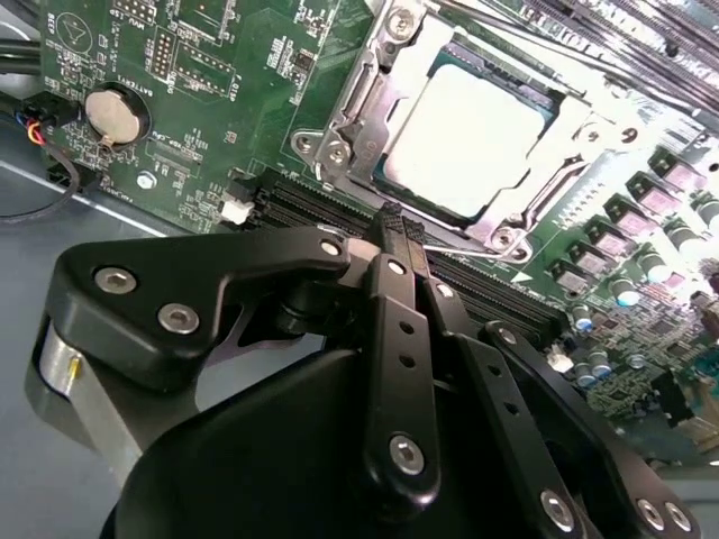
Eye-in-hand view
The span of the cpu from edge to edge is 4.2 cm.
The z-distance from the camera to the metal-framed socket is 14.3 cm.
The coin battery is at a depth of 15.9 cm.
